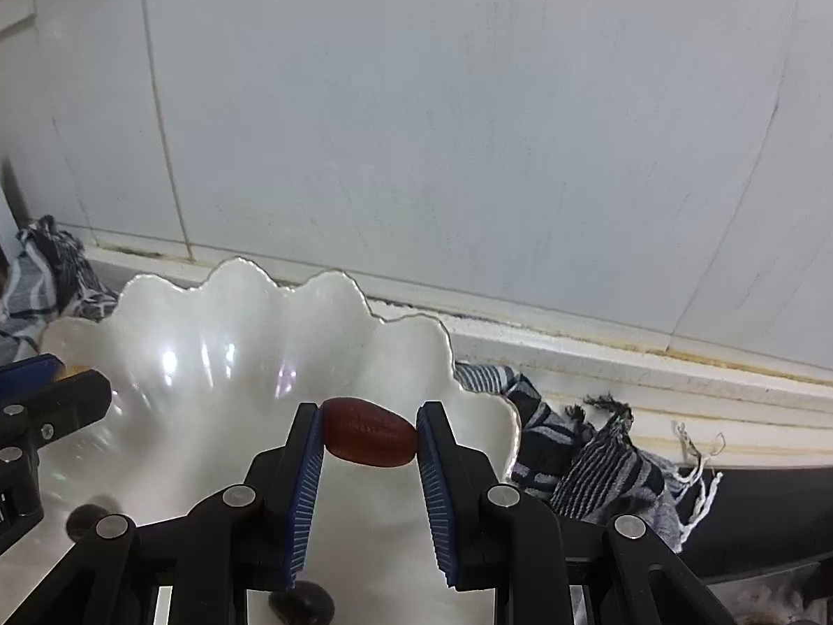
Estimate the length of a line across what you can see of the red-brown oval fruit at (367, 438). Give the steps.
Actual size: about 1.9 cm
Opposite edges: (363, 465), (373, 403)
Size in pixels = sqrt((373 - 363)^2 + (465 - 403)^2) = 63 px
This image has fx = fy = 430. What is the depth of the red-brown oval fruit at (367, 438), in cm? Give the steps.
Depth = focal length * actual size / size in pixels = 430 * 1.9 / 63 = 13.0 cm
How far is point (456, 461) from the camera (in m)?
0.092
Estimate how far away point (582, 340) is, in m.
0.255
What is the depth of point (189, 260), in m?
0.296
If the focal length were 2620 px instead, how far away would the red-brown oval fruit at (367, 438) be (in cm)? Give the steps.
Depth = focal length * actual size / size in pixels = 2620 * 1.9 / 63 = 79.0 cm
